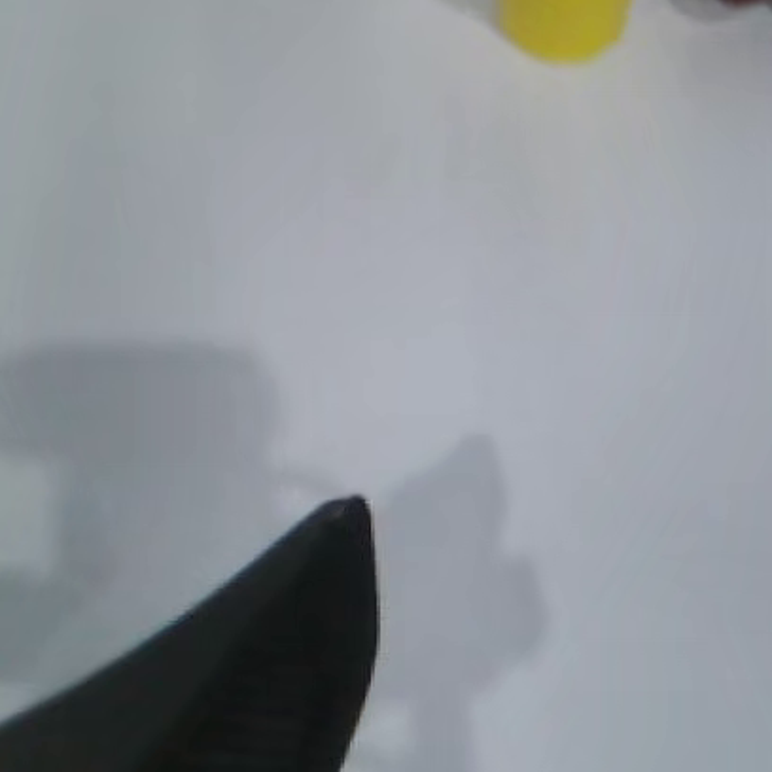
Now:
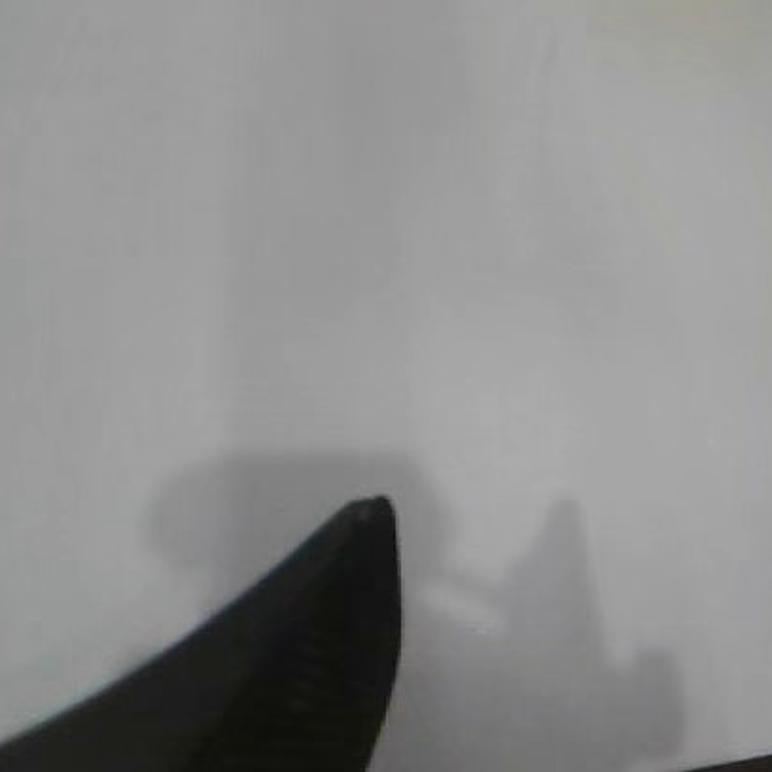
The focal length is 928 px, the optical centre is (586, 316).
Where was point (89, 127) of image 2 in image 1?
out of view
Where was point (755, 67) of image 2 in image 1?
[624, 199]
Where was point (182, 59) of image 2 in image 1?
out of view
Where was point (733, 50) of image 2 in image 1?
[601, 175]
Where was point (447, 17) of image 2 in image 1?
[276, 99]
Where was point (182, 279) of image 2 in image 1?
out of view
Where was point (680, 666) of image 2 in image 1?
out of view
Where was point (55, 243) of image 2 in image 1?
out of view
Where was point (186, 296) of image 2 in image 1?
out of view
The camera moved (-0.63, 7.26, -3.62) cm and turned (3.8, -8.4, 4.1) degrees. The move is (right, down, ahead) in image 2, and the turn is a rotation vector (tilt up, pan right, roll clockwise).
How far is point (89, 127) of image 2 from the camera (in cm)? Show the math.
Same point in image 1: out of view, so can't triangulate
Estimated depth ~ 35.2 cm
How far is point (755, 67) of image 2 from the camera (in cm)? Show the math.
Same point in image 1: (624, 199)
Lens distortion: small
Corrected for the turn = (624, 199) rotated by (-3.8, 8.4, -4.1) degrees = (755, 252)
Shift in y = 252 - 67 = 185 px
Pixels from centre = 252 - 316 = -64 px
Depth = (focal length * move down - pixels from centre * move ahead) / shift = (928 * 7.26 - (-64) * (-3.62)) / 185 = (6737.28 - 231.68) / 185 = 6505.6 / 185 = 35.2 cm
